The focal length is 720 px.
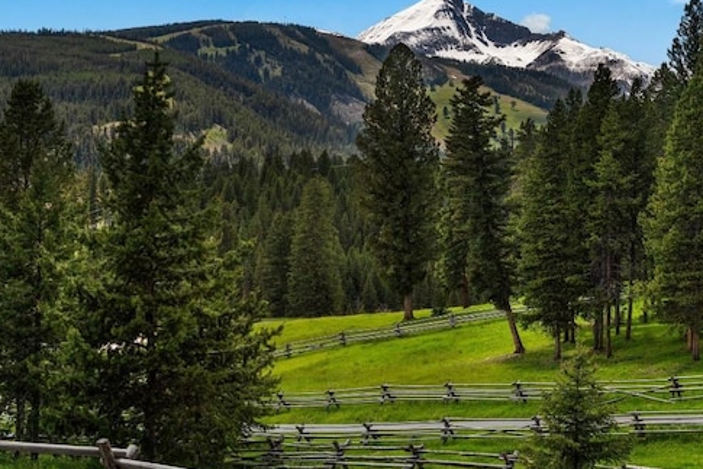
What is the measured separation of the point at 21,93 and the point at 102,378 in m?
23.8

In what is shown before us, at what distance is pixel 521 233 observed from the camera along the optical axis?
122 ft

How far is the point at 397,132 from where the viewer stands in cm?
5298

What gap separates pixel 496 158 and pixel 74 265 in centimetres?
2550

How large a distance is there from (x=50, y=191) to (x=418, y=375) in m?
23.3

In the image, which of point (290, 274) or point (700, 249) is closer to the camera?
point (700, 249)

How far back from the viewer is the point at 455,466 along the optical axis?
26.0 metres

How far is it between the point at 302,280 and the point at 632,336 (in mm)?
39817

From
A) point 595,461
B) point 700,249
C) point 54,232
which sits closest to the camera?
point 595,461

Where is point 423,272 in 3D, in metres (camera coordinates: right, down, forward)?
(5.27, 2.79, 52.21)

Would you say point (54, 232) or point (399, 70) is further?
point (399, 70)

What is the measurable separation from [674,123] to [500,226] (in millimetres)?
10271

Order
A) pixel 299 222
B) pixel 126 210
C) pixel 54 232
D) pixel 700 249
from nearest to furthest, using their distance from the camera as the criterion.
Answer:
1. pixel 126 210
2. pixel 54 232
3. pixel 700 249
4. pixel 299 222

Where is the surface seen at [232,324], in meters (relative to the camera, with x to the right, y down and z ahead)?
(-3.36, 2.57, 20.64)

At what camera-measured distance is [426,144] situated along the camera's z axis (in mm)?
53298

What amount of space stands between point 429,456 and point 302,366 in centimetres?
2168

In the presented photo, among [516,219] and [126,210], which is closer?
[126,210]

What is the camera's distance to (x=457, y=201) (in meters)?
42.8

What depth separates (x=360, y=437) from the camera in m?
29.7

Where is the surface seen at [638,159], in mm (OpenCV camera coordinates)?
(17271, -4496, 42689)

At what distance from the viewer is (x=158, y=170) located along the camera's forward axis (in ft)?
63.8

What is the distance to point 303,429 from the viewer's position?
102ft

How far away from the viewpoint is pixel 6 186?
124 feet
